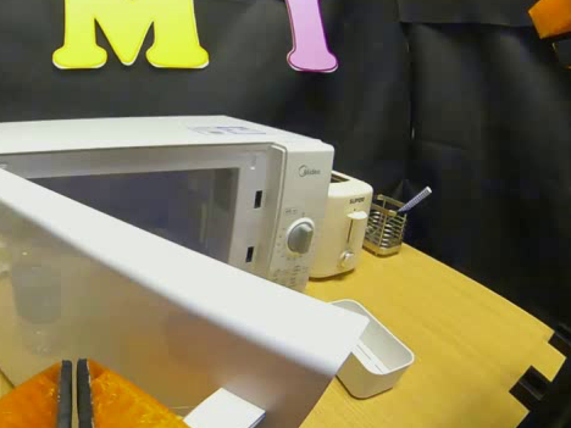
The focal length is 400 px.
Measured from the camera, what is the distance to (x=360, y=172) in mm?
1153

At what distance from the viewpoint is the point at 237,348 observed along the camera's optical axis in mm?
121

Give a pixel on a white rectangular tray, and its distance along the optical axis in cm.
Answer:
[373, 349], 45.7 cm

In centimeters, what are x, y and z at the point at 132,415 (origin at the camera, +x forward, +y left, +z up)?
(9.8, 3.8, -7.0)

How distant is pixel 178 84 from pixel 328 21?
0.493 meters

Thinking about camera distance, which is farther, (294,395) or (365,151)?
(365,151)

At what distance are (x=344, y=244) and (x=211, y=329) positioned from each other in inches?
20.54

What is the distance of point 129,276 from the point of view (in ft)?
0.453

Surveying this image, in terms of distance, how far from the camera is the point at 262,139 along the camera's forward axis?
1.466 feet

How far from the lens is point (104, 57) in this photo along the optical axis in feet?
2.253

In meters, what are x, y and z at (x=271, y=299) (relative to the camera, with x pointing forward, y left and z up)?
(0.134, 0.003, -0.033)

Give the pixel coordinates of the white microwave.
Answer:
(188, 177)

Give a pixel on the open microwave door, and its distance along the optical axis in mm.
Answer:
[151,305], 135 mm

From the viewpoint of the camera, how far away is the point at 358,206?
0.614 metres

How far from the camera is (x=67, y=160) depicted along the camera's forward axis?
0.296 metres

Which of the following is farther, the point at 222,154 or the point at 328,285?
the point at 328,285

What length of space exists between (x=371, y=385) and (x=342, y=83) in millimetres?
892

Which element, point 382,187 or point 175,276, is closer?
point 175,276

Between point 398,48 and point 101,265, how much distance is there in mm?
1260

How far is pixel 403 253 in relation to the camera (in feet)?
2.676
